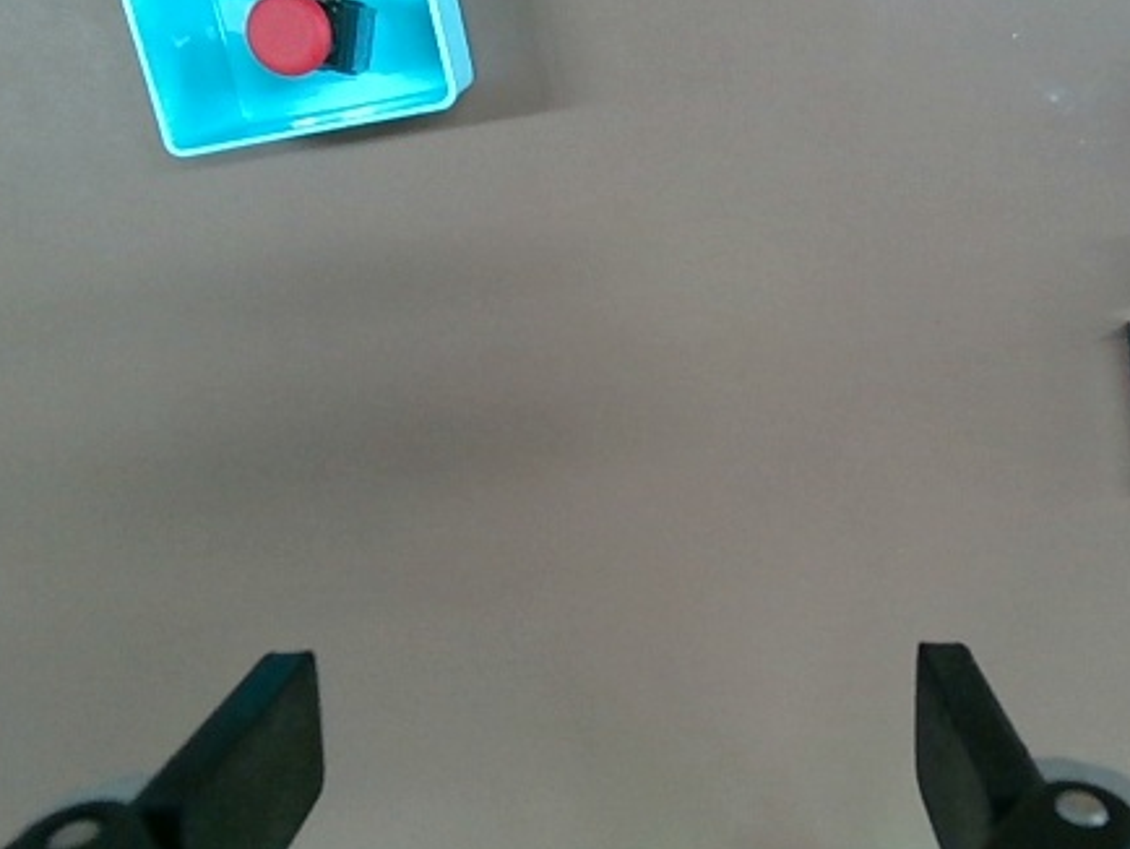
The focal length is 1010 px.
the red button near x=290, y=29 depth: 45 centimetres.
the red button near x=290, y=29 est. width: 4 centimetres.
